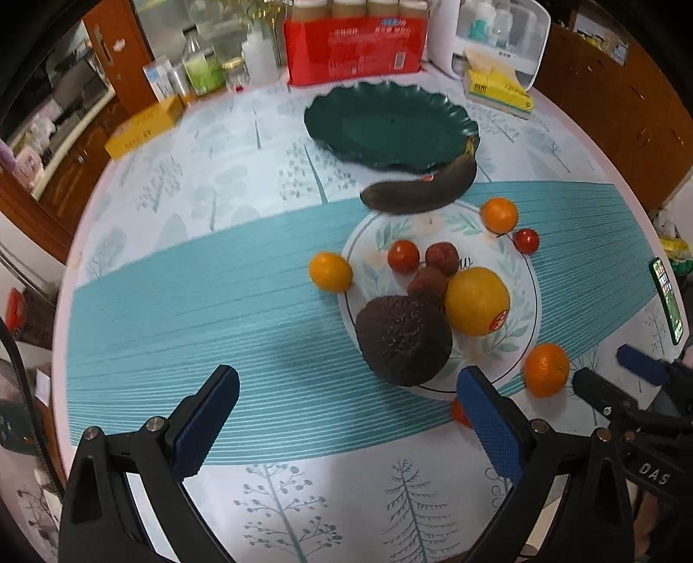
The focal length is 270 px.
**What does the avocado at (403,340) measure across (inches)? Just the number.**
2.4

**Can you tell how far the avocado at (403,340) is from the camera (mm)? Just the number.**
151

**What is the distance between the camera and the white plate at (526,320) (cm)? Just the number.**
20.8

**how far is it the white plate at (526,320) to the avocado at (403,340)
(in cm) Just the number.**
14.7

